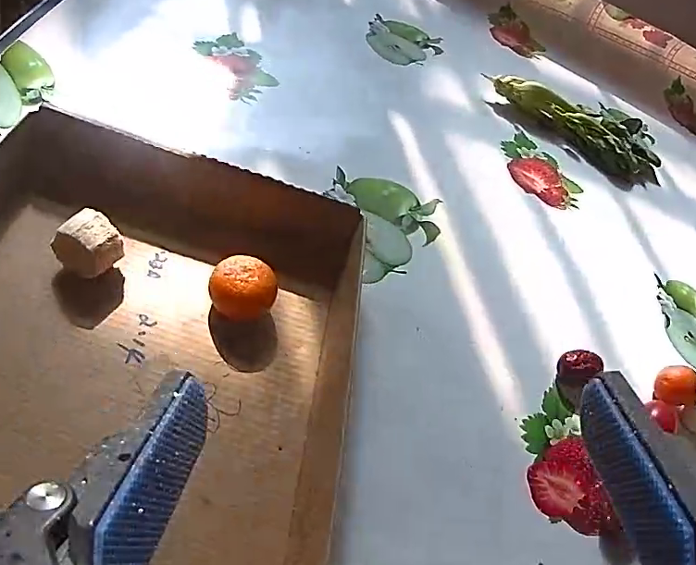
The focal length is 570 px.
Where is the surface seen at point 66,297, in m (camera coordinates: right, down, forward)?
(-0.140, 0.010, 0.258)

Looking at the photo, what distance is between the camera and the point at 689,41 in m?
1.186

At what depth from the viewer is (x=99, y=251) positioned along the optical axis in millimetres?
254

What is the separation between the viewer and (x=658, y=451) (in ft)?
0.253

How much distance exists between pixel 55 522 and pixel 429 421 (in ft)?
0.756

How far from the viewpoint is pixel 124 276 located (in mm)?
276

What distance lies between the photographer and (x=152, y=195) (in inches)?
12.03

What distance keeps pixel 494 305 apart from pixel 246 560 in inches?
8.32

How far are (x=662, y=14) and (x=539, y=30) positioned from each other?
835mm

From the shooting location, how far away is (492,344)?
0.325 meters

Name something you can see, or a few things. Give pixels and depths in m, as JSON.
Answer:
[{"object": "orange mandarin", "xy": [242, 287], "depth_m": 0.267}, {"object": "cardboard tray", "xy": [347, 331], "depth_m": 0.265}, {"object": "pale beige chunk", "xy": [85, 240], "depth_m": 0.249}]

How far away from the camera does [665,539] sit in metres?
0.065

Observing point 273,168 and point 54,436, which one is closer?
point 54,436

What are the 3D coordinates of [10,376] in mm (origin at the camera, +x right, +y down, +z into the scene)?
(-155, 47, 226)

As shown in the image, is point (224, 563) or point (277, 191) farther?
point (277, 191)

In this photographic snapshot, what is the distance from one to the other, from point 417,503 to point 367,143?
9.91 inches

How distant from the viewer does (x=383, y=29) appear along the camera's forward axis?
520mm

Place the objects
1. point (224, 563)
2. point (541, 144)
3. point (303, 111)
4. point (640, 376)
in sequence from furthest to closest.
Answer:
point (541, 144), point (303, 111), point (640, 376), point (224, 563)
